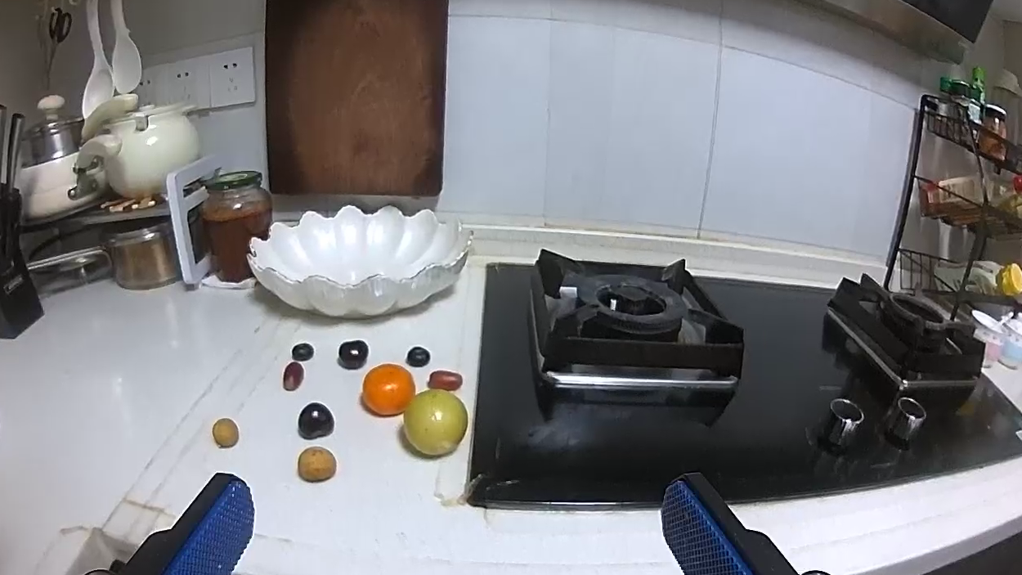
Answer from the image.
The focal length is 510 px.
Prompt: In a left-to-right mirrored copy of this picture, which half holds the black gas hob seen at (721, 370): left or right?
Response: left

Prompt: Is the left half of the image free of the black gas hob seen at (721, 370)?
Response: yes

